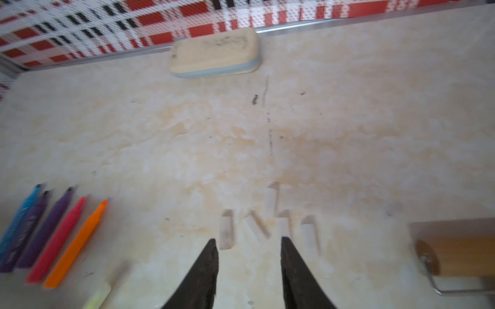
The separation between the fingertips and the orange pen @ (71, 253) measures 31.9 centimeters.
You point straight at the wooden roller @ (449, 259) after moving 17.6 centimeters to the right and 6.0 centimeters down.
The gripper's remaining advance to be level with the wooden roller @ (449, 259) is 3.6 centimeters.
